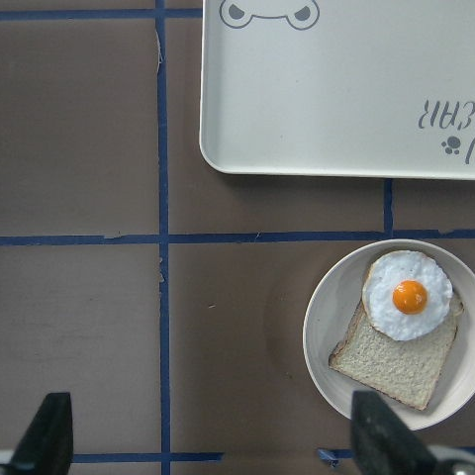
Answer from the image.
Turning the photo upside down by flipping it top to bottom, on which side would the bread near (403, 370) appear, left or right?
Right.

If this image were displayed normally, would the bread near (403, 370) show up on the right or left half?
Right.

